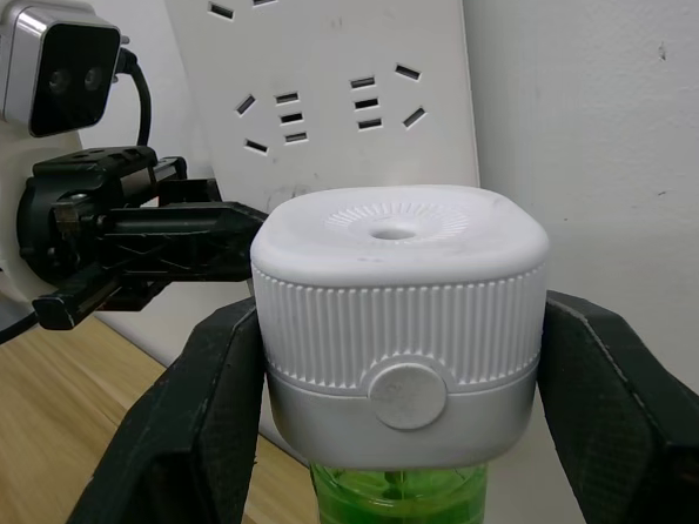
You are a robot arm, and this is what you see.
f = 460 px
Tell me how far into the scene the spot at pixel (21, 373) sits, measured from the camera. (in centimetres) 45.2 centimetres
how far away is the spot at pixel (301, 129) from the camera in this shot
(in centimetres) 14.2 centimetres
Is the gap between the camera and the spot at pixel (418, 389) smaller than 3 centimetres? no
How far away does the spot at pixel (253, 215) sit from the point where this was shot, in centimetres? 14.1 centimetres
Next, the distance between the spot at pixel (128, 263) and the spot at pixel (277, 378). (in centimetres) 9.5 centimetres
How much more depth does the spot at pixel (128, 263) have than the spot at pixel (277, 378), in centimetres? 7.0 centimetres
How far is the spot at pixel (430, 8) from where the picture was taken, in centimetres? 12.6 centimetres
